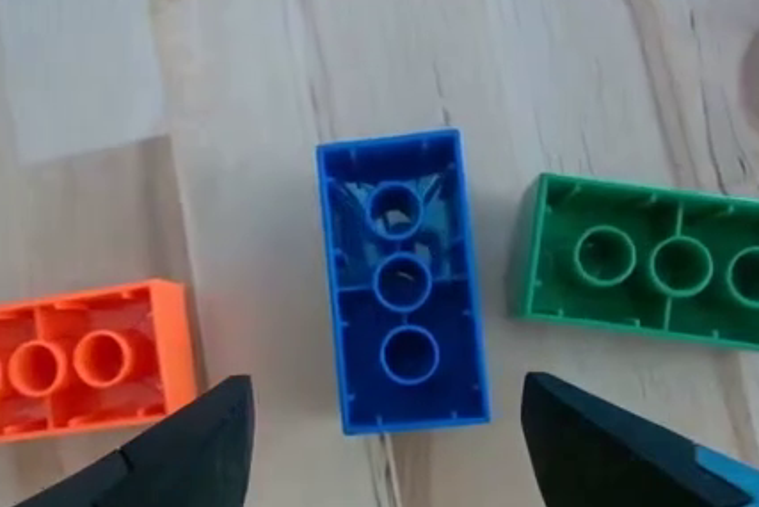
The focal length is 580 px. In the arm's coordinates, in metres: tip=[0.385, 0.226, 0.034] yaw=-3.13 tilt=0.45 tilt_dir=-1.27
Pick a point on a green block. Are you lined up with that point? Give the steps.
Green block: at (685, 267)
Spot straight below the gripper: (400, 388)
Error right in the picture ≈ 0.061 m
Error up in the picture ≈ 0.026 m
Picture right, in the arm's axes = (cos(yaw), sin(yaw)) = (cos(-3.13), sin(-3.13)) = (-1.000, -0.012)
Picture up, in the arm's axes = (-sin(yaw), cos(yaw)) = (0.012, -1.000)
Move = error right × picture right + error up × picture up = 0.061 × (-1.000, -0.012) + 0.026 × (0.012, -1.000) = (-0.061, -0.027) m
Goal = tip + move = (0.385, 0.226) + (-0.061, -0.027) = (0.324, 0.199) m
Distance to move = √((-0.061)² + (-0.027)²) = 0.067 m
Lined up (within 0.02 m)? 0.067 ≥ 0.02, so no
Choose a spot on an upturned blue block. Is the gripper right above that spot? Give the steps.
Upturned blue block: at (400, 280)
Spot straight below the gripper: (400, 388)
Error right in the picture ≈ -0.001 m
Error up in the picture ≈ 0.024 m
Picture right, in the arm's axes = (cos(yaw), sin(yaw)) = (cos(-3.13), sin(-3.13)) = (-1.000, -0.012)
Picture up, in the arm's axes = (-sin(yaw), cos(yaw)) = (0.012, -1.000)
Move = error right × picture right + error up × picture up = -0.001 × (-1.000, -0.012) + 0.024 × (0.012, -1.000) = (0.001, -0.024) m
Goal = tip + move = (0.385, 0.226) + (0.001, -0.024) = (0.386, 0.202) m
Distance to move = √(0.001² + (-0.024)²) = 0.024 m
Lined up (within 0.02 m)? 0.024 ≥ 0.02, so no
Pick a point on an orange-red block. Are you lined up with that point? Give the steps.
Orange-red block: at (45, 363)
Spot straight below the gripper: (400, 388)
Error right in the picture ≈ -0.085 m
Error up in the picture ≈ 0.004 m
Picture right, in the arm's axes = (cos(yaw), sin(yaw)) = (cos(-3.13), sin(-3.13)) = (-1.000, -0.012)
Picture up, in the arm's axes = (-sin(yaw), cos(yaw)) = (0.012, -1.000)
Move = error right × picture right + error up × picture up = -0.085 × (-1.000, -0.012) + 0.004 × (0.012, -1.000) = (0.085, -0.003) m
Goal = tip + move = (0.385, 0.226) + (0.085, -0.003) = (0.470, 0.223) m
Distance to move = √(0.085² + (-0.003)²) = 0.085 m
Lined up (within 0.02 m)? 0.085 ≥ 0.02, so no
